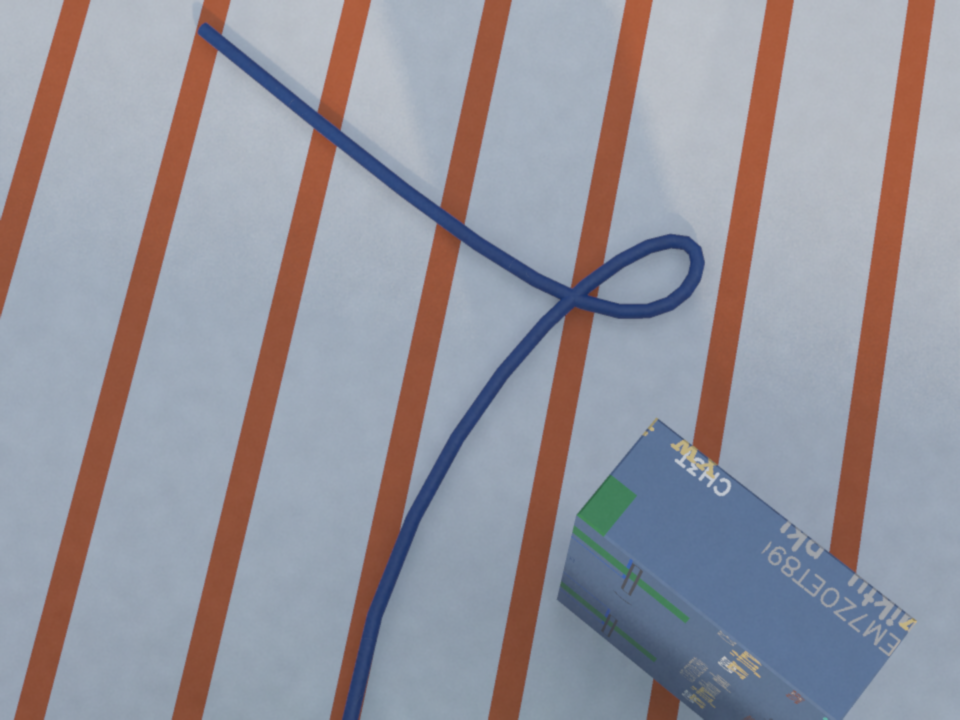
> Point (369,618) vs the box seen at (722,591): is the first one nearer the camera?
no
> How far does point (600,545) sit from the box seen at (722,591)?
roughly 41mm
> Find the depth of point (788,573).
roughly 508mm
